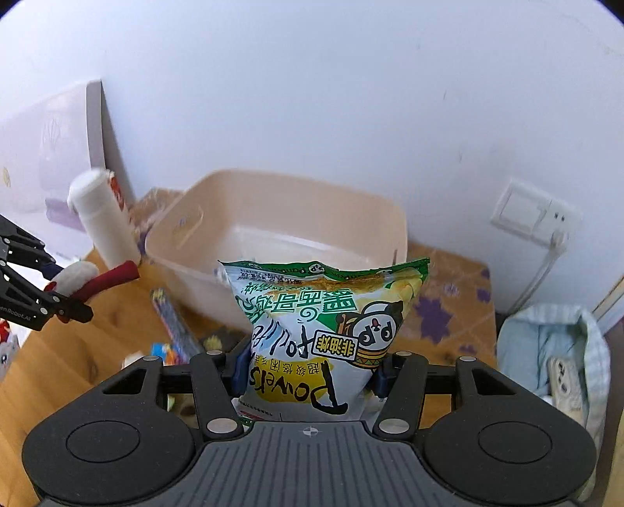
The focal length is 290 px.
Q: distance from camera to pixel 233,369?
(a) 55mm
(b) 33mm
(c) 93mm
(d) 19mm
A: (c)
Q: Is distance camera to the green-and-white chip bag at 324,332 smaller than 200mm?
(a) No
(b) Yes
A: (b)
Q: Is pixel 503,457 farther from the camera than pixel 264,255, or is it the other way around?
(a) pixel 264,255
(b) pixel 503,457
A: (a)
